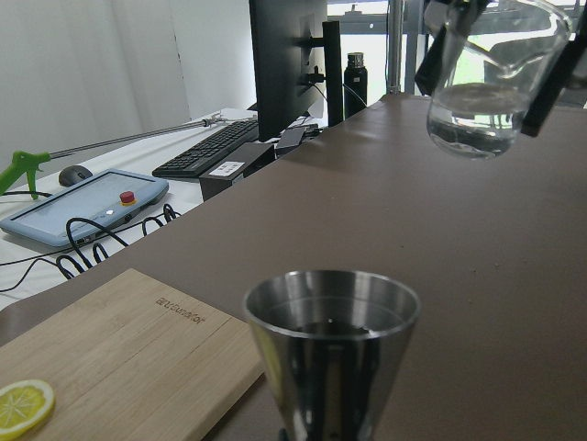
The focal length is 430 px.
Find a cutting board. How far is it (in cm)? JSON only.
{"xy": [143, 363], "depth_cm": 39.7}
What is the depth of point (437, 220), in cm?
61.8
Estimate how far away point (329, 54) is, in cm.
101.3
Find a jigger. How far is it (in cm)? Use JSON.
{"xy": [337, 319], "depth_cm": 13.3}
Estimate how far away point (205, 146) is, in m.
1.22
